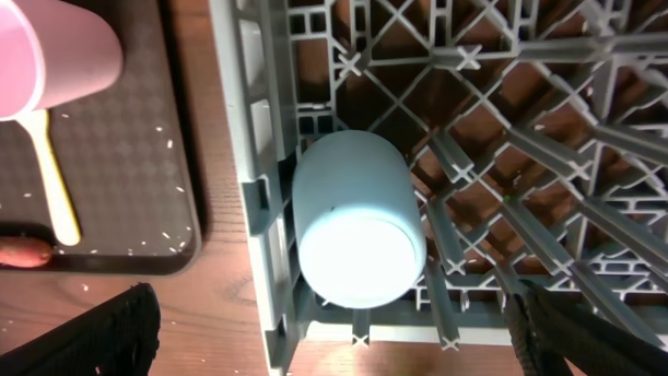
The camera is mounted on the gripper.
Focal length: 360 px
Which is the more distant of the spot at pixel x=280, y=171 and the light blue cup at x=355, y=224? The spot at pixel x=280, y=171.
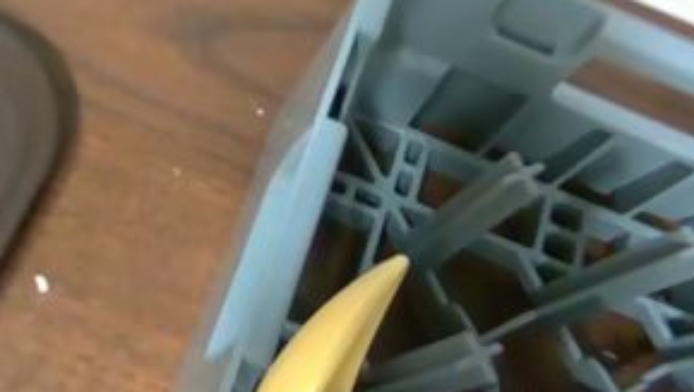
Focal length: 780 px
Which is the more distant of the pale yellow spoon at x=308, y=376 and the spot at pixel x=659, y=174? The spot at pixel x=659, y=174.
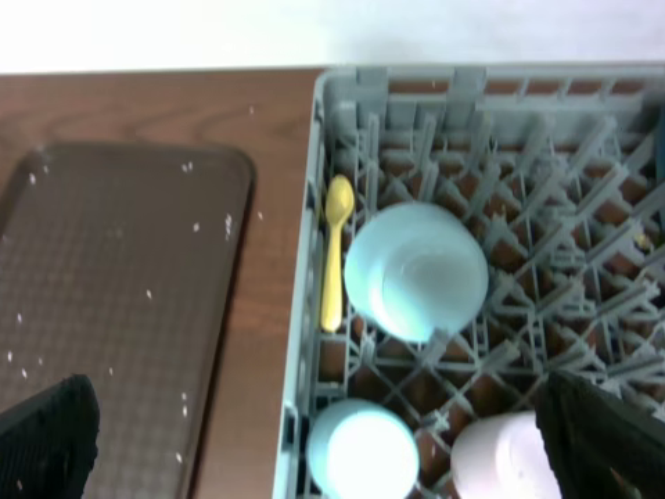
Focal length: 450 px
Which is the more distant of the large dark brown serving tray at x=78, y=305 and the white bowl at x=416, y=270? The large dark brown serving tray.
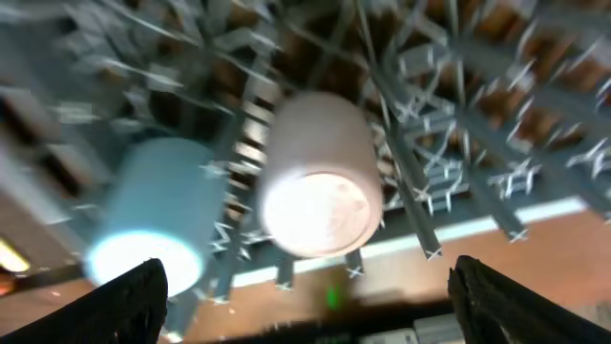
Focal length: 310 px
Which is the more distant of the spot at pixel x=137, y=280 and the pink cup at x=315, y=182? The pink cup at x=315, y=182.
